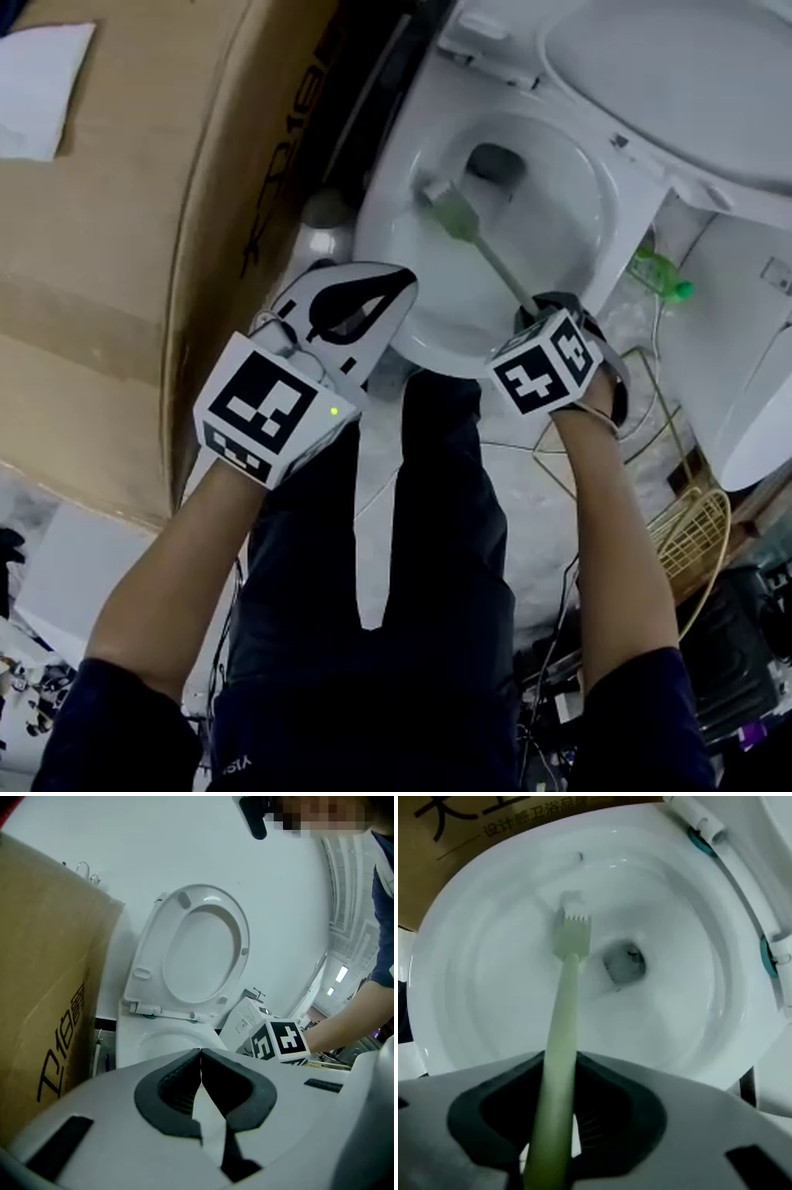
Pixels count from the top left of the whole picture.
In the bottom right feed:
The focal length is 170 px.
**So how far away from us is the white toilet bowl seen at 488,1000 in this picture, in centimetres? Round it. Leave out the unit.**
20

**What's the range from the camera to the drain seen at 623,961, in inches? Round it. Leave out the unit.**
16

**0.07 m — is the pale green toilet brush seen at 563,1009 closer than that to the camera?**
No.

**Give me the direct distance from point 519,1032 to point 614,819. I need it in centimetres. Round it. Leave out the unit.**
31

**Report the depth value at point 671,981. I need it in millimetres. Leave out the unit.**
275

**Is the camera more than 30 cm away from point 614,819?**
No.

